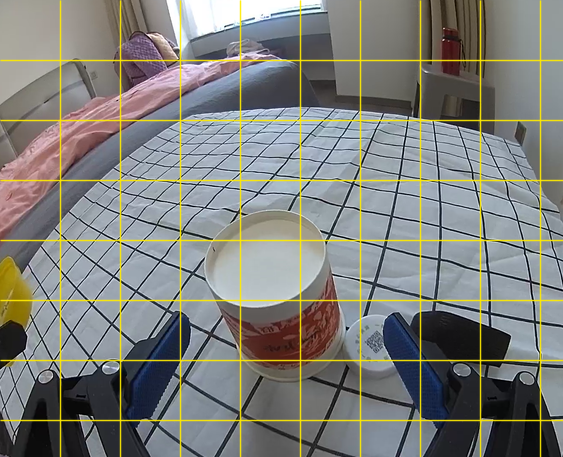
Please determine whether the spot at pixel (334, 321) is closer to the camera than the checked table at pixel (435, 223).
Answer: Yes.
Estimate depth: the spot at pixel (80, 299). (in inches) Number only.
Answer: 8.2
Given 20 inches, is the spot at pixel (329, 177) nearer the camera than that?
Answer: Yes.
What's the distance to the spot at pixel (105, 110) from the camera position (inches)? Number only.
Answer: 22.8
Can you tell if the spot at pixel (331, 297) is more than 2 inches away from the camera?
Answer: Yes.
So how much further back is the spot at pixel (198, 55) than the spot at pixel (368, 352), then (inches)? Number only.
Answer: 78.2
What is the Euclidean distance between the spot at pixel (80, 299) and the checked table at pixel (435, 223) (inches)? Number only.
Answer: 14.2
